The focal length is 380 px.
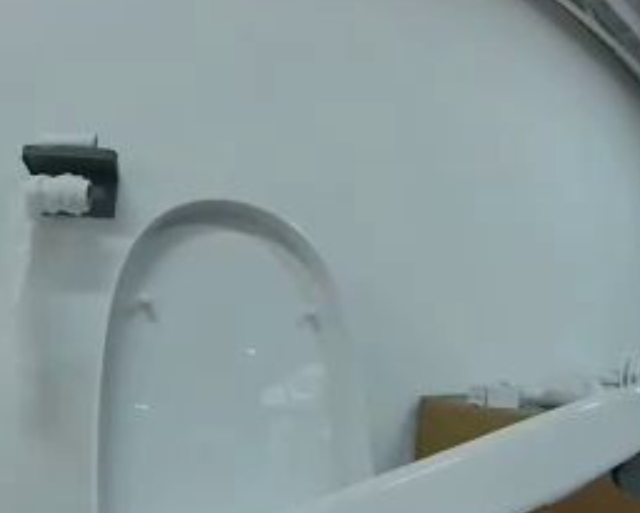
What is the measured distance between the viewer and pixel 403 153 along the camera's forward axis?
1.057 meters

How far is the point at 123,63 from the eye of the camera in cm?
78.2

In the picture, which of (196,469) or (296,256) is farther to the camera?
(296,256)

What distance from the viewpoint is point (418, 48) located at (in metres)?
1.216

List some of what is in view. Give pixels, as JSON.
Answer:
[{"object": "seat", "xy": [476, 479]}]

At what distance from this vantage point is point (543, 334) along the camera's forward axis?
3.910ft

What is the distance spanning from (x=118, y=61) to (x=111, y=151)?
0.970 ft

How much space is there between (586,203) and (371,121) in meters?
1.095

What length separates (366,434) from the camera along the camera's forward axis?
48.6 centimetres

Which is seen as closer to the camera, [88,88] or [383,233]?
[88,88]

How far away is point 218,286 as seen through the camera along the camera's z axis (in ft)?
1.778

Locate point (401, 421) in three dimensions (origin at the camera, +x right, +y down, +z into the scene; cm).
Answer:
(20.7, 39.1, 85.5)

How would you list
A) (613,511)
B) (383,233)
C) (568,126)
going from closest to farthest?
1. (613,511)
2. (383,233)
3. (568,126)

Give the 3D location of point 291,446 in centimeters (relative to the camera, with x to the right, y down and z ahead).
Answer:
(-3.8, 26.6, 48.5)

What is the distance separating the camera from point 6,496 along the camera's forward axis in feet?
1.485

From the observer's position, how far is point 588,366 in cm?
131.2

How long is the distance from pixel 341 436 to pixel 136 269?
1.221ft

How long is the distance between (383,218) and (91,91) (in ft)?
2.347
